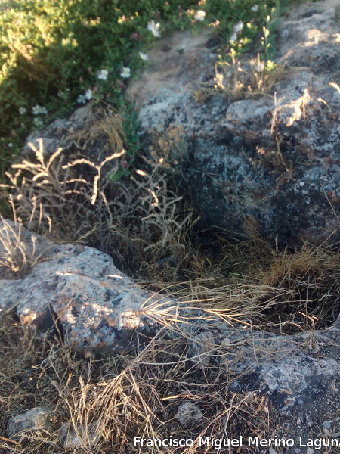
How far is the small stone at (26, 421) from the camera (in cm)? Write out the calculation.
Edge pixels: (7, 425), (50, 416)
Real size ~ 20.3 cm
Size in pixels = sqrt((50 - 7)**2 + (425 - 416)**2) = 44 px
Focal length ~ 430 px
Distance from the camera = focal length * real size / size in pixels = 430 * 20.3 / 44 = 198.4 cm
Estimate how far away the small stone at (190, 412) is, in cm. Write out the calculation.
Edge pixels: (175, 415), (202, 415)
Real size ~ 12.6 cm
Size in pixels = 202 - 175 = 27 px
Distance from the camera = focal length * real size / size in pixels = 430 * 12.6 / 27 = 200.7 cm
